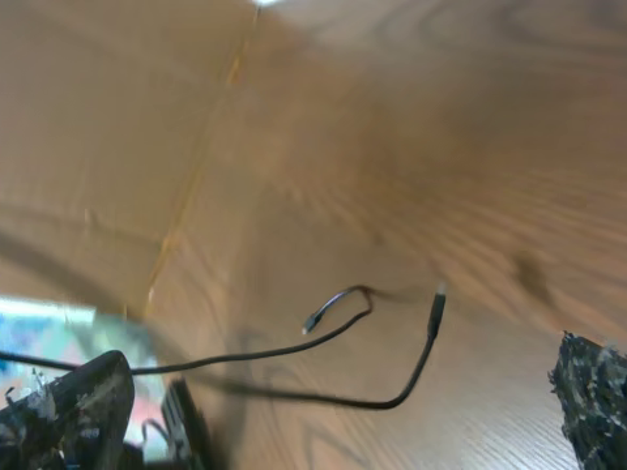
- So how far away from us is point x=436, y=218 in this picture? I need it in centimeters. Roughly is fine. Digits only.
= 39
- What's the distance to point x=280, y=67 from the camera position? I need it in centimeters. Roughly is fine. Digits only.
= 78
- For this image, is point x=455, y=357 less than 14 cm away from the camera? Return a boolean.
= false
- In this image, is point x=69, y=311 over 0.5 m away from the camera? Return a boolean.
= true
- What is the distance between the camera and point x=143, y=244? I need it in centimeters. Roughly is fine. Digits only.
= 103
